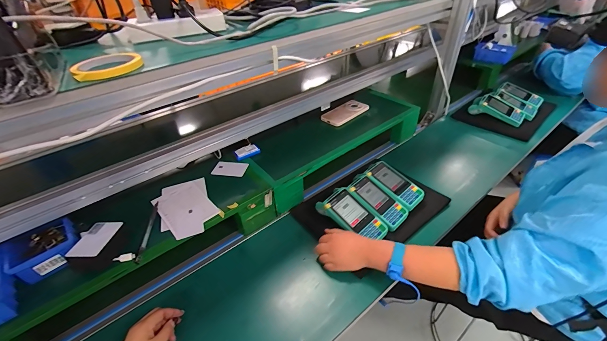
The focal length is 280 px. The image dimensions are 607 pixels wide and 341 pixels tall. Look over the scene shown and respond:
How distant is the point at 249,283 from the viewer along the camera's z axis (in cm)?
58.6

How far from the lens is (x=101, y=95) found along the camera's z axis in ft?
1.285

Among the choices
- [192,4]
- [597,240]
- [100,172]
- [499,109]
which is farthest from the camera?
[499,109]

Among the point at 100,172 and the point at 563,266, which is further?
the point at 100,172

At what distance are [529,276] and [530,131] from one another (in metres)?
0.743

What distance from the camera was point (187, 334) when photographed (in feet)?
1.666

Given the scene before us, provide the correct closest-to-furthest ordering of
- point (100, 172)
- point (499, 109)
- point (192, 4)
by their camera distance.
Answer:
point (100, 172)
point (192, 4)
point (499, 109)

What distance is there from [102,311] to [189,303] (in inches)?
6.67

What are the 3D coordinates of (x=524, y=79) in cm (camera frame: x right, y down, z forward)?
(109.1, -44.7, 137.3)

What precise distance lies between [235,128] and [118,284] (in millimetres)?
411

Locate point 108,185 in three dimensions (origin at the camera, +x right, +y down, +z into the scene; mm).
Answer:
(-374, 28, 534)

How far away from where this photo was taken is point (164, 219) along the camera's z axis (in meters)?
0.587

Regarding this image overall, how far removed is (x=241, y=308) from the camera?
21.54 inches

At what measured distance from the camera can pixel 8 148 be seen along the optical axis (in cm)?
35.1

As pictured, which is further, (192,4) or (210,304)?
(192,4)

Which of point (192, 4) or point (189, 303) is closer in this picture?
point (189, 303)

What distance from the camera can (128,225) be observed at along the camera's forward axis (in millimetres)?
540

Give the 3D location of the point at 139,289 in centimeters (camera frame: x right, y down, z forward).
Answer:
(-34.2, 24.8, 58.0)

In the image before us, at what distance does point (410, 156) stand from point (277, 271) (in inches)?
22.31

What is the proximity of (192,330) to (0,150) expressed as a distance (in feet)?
1.316

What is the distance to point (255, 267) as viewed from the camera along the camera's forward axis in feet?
2.012

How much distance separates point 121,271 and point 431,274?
1.858 feet

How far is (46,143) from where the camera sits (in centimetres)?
36.7
